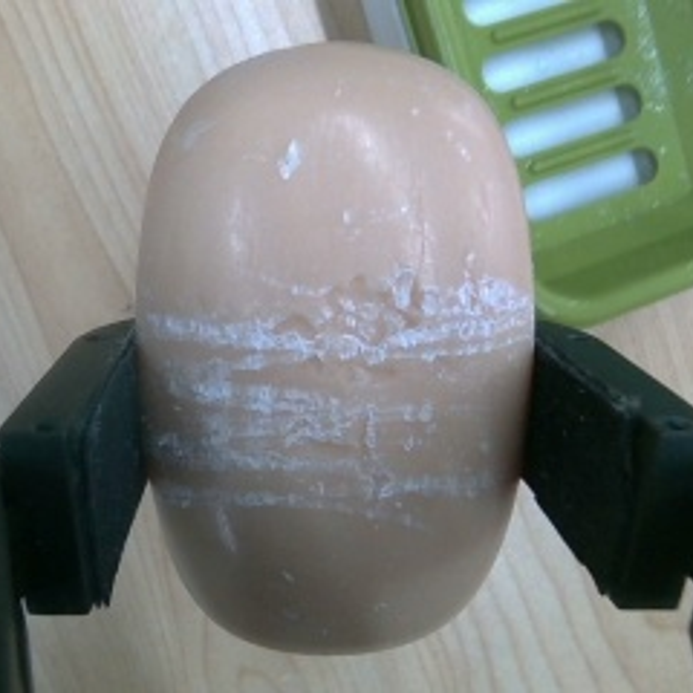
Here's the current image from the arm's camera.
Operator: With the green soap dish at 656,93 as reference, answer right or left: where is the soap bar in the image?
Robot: left
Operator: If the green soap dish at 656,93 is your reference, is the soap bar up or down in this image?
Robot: down
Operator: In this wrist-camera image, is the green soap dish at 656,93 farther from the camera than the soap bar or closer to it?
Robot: farther
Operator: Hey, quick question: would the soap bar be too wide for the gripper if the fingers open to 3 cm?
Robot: yes
